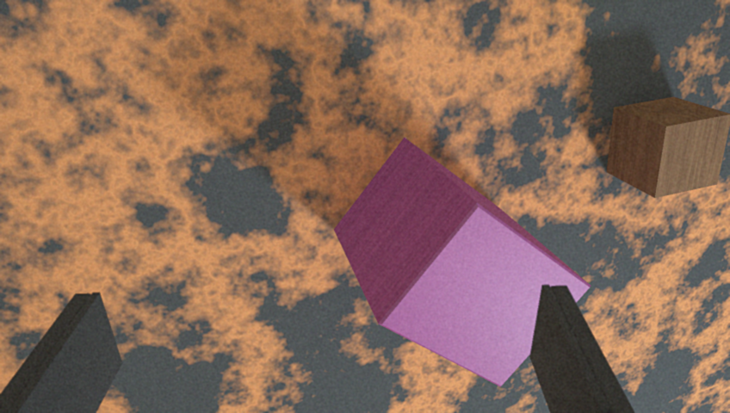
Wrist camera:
* **range to the point at (x=11, y=101) (centimetres):** 17
* **the cube seen at (x=667, y=145) observed depth (centimetres):** 21
* **estimated 3D distance, the block seen at (x=448, y=265) to the cube seen at (x=667, y=145) (centimetres):** 11
* **depth margin the point at (x=197, y=318) over the point at (x=169, y=78) (centimetres):** 4
